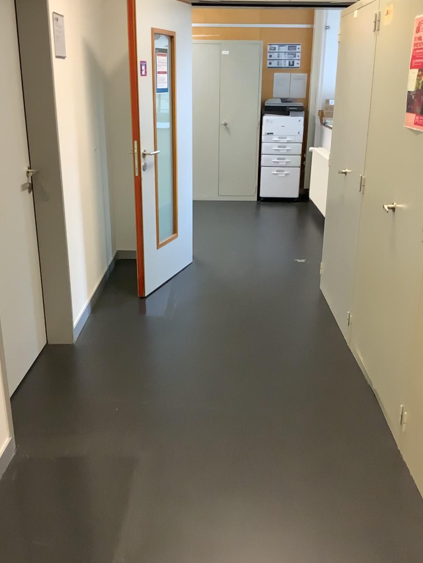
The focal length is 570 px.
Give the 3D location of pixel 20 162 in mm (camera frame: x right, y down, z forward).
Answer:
(-949, -591, 2854)

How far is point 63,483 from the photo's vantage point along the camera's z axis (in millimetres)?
2215

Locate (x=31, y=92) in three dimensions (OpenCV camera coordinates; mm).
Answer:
(-906, -950, 2880)

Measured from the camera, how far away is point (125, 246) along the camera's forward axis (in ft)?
14.9

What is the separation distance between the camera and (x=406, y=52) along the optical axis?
2.34 meters

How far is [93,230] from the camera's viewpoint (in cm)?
419

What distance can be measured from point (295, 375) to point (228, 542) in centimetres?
121

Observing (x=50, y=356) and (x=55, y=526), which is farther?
(x=50, y=356)

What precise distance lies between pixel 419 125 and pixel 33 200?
192 centimetres

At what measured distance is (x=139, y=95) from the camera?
376cm

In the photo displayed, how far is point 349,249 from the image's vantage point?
11.0ft

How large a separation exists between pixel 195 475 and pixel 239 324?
146 centimetres

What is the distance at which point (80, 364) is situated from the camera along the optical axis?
3115 mm

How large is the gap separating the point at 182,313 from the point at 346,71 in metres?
1.80

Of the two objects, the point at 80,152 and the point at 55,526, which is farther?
the point at 80,152

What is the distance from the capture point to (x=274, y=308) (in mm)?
3872

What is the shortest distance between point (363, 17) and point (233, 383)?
2.10 metres

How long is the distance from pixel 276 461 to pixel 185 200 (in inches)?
108

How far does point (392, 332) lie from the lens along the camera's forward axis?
2538 mm

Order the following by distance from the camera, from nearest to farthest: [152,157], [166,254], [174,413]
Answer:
[174,413], [152,157], [166,254]

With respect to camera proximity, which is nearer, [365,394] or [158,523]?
[158,523]

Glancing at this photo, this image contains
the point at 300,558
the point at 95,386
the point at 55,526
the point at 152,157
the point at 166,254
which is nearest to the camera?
the point at 300,558

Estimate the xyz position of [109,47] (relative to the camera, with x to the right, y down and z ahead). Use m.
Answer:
(-0.74, -1.70, 4.13)
